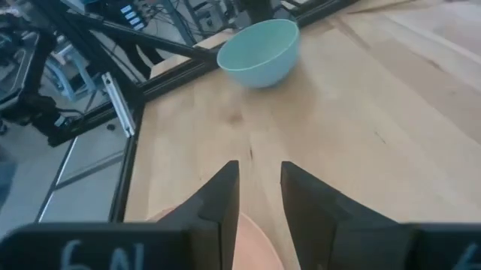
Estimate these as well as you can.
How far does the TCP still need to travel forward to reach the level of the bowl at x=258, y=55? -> Roughly 42.4 cm ahead of the tips.
